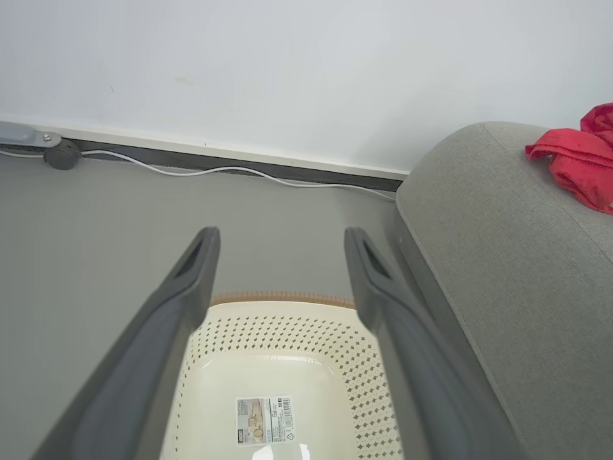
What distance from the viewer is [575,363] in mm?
352

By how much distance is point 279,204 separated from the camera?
2.109 ft

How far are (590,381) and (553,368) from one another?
35mm

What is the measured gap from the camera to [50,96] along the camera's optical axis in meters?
0.44

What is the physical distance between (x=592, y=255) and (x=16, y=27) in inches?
30.29

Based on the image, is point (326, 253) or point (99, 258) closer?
point (99, 258)

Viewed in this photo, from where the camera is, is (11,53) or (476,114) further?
(476,114)

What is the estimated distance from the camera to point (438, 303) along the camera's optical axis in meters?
0.53

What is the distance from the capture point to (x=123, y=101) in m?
0.48

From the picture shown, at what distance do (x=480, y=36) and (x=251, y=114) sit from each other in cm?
41.6

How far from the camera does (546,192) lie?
0.41 metres

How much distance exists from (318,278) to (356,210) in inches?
8.58

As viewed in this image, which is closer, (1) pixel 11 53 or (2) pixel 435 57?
(1) pixel 11 53

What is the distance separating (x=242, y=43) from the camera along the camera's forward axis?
1.518ft

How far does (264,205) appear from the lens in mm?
626

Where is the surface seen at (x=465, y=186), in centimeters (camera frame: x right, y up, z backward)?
(23.4, 6.4, -48.4)

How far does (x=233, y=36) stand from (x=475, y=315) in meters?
0.54

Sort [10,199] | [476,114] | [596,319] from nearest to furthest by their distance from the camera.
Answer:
[596,319] < [10,199] < [476,114]

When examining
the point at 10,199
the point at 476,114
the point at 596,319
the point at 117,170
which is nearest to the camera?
the point at 596,319

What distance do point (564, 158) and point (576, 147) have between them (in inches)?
0.66

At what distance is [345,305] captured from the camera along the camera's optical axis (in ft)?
1.26

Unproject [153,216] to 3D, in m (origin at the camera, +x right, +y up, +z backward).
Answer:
(-0.264, 0.023, -0.515)

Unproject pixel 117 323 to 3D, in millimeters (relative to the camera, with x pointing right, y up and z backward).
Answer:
(-254, -127, -396)
